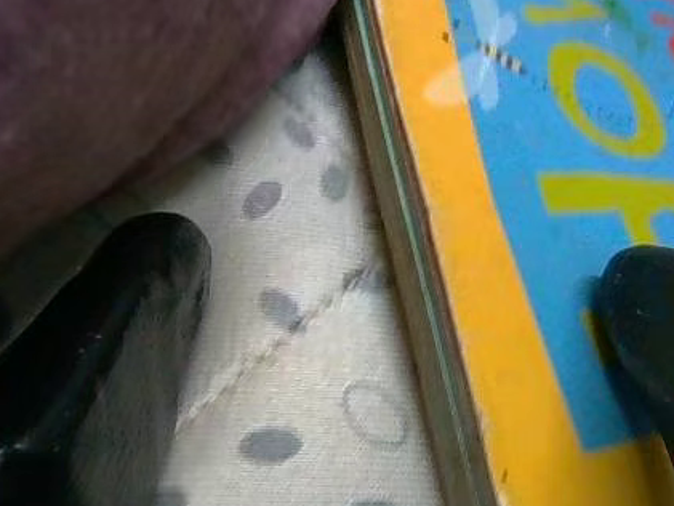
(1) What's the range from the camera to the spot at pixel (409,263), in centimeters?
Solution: approx. 10 centimeters
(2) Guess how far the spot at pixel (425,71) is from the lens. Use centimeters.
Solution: approx. 11 centimeters
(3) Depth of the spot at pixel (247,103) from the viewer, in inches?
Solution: approx. 4 inches
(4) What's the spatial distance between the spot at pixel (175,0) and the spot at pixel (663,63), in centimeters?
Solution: approx. 13 centimeters
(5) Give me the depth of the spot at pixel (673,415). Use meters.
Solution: approx. 0.08 meters
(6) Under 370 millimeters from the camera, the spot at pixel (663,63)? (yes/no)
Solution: yes
